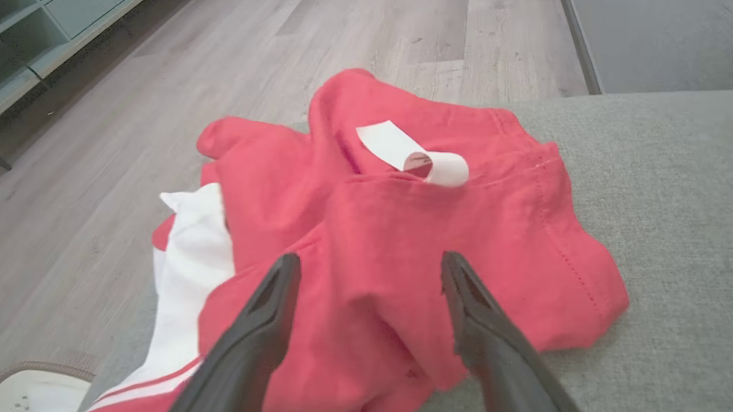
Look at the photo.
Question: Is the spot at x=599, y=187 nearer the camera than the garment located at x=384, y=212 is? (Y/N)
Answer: N

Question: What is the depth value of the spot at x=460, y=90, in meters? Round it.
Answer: approx. 0.93 meters

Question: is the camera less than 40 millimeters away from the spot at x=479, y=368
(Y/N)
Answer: N

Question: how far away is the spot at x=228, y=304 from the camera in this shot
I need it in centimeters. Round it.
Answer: approx. 13 centimeters

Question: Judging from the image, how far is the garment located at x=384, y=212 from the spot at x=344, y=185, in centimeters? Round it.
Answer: approx. 2 centimeters

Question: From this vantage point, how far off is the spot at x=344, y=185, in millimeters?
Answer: approx. 129 millimeters

